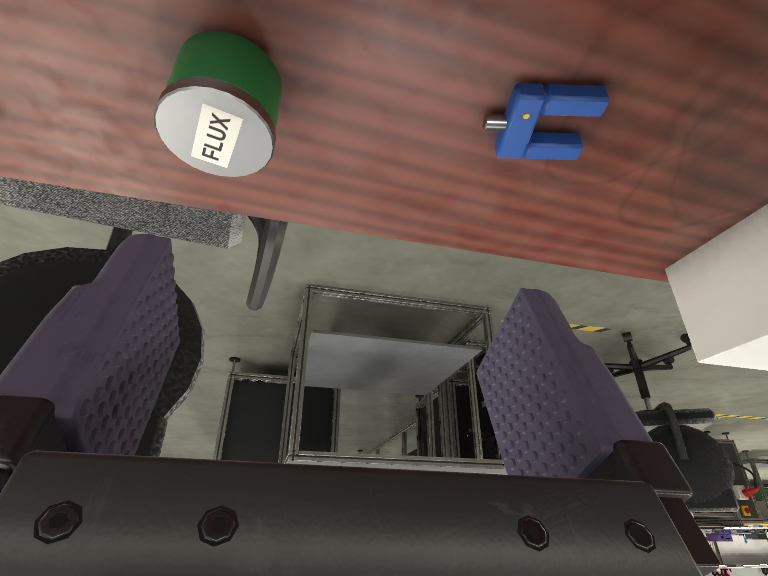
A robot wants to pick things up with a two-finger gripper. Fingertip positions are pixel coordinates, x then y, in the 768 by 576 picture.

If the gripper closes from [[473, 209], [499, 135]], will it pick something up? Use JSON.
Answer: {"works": false, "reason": "finger_hits_object"}

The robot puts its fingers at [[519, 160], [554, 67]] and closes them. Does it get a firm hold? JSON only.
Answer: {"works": true}

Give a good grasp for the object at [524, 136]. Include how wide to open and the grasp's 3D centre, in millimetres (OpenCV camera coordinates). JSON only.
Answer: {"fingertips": [[520, 160], [556, 68]], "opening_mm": 71, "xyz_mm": [98, -108, 284]}

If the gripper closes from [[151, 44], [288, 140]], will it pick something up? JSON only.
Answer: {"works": true}

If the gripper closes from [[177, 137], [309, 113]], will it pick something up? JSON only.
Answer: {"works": true}

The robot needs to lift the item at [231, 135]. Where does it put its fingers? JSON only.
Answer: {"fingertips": [[145, 67], [296, 127]]}

